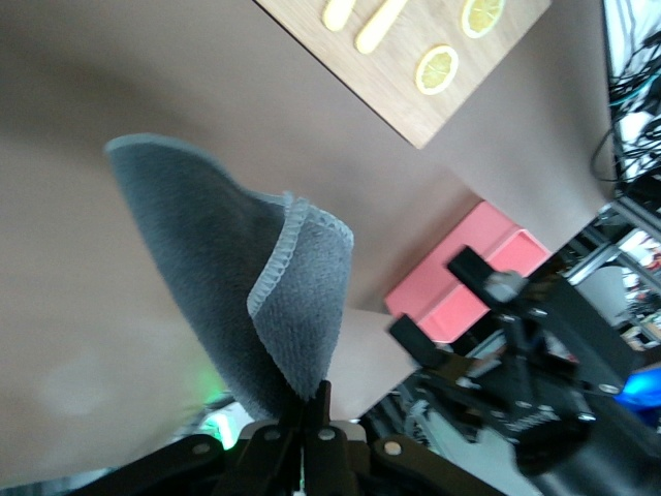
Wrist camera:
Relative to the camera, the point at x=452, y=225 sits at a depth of 83 centimetres.
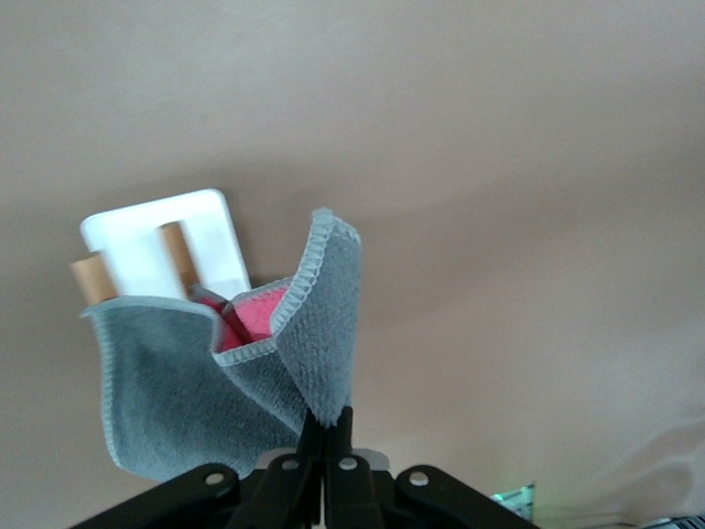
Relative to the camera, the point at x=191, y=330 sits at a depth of 20 centimetres.
